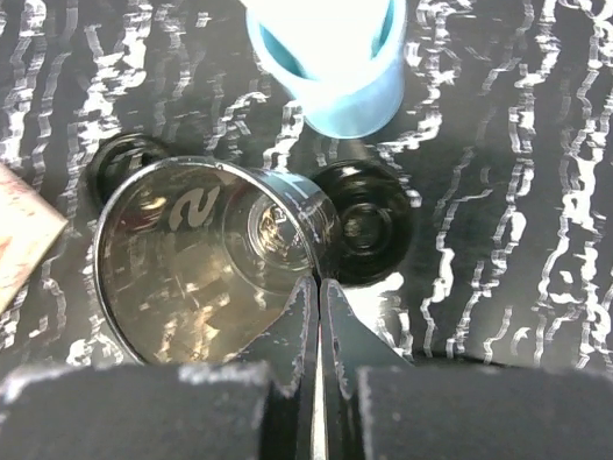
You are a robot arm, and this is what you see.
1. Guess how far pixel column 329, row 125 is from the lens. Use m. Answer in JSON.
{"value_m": 0.429}
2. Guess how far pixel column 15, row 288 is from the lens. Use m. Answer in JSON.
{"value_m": 0.512}
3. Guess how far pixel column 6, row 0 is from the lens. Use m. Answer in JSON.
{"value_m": 0.538}
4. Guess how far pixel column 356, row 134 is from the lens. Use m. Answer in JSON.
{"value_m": 0.443}
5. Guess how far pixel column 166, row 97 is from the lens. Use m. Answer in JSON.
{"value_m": 0.496}
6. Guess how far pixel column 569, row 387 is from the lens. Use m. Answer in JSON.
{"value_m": 0.032}
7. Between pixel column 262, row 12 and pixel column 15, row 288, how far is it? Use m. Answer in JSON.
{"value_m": 0.413}
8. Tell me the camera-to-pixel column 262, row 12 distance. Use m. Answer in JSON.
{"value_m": 0.312}
